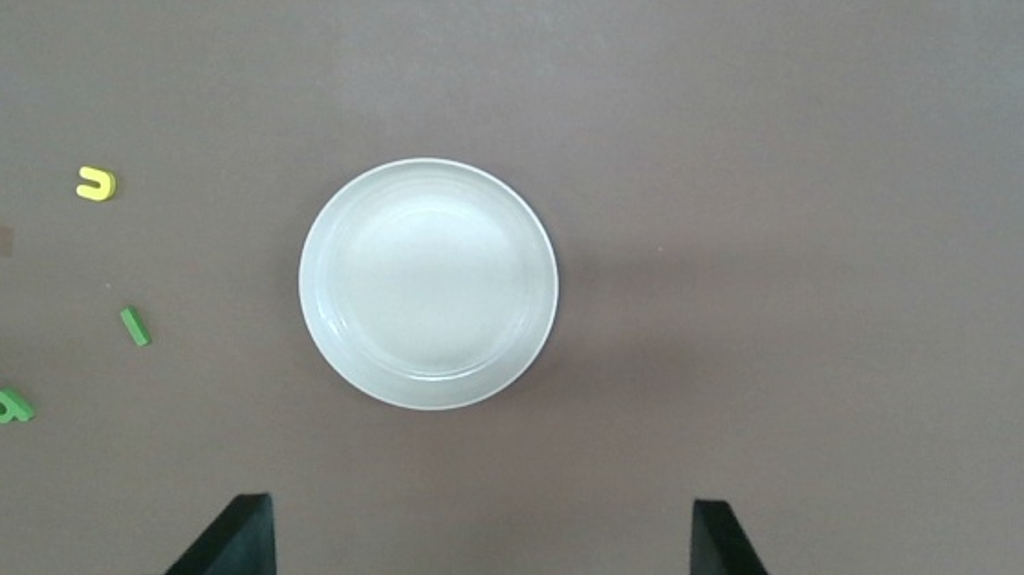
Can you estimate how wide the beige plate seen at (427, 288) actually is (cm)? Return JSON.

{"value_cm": 19.8}

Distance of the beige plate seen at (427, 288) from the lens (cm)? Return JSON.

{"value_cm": 56.5}

